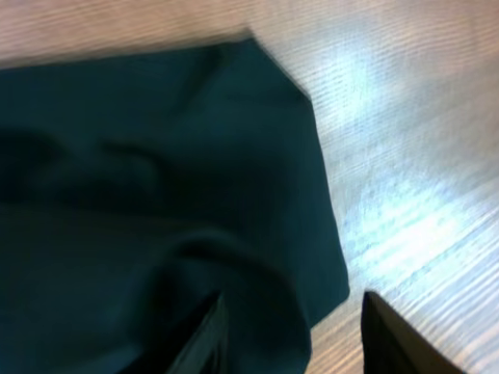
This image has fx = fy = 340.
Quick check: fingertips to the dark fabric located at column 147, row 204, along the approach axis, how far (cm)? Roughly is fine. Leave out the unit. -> 6
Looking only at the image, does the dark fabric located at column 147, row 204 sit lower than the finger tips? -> no
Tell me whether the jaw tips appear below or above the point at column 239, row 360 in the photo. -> above
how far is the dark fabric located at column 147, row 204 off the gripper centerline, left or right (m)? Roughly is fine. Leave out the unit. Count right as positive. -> -0.07
